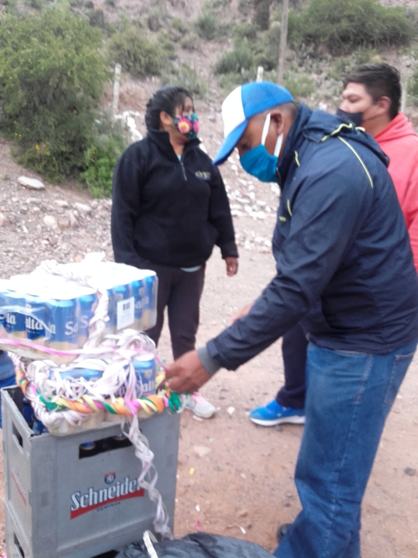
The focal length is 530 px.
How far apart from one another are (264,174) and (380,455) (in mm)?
2224

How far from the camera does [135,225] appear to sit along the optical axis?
3139mm

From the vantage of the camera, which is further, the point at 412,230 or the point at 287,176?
the point at 412,230

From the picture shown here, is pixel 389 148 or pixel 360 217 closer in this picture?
pixel 360 217

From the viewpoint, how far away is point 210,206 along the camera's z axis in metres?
3.36

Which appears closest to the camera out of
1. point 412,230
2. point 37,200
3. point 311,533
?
point 311,533

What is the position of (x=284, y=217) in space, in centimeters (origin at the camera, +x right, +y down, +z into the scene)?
(27, -22, 192)

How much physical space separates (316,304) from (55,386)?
38.1 inches

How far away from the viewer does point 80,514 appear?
1.63m

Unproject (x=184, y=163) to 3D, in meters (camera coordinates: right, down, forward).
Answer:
(-0.14, -0.68, 3.13)

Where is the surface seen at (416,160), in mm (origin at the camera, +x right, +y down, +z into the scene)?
(1071, -612, 2740)

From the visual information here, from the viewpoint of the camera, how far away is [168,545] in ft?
5.31

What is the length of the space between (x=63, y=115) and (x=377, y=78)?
665 cm

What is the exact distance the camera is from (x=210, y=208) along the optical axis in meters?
3.38

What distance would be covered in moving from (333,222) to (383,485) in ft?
6.85

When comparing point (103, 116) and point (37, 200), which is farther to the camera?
point (103, 116)

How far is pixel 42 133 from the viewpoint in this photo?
823 cm

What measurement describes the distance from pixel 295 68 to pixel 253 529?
20.1 m

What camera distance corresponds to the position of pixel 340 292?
1.88 m

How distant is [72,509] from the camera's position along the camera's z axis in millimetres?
1599

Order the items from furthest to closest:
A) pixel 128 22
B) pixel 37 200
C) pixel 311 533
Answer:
pixel 128 22, pixel 37 200, pixel 311 533

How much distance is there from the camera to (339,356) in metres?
1.95

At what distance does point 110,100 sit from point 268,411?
991 centimetres
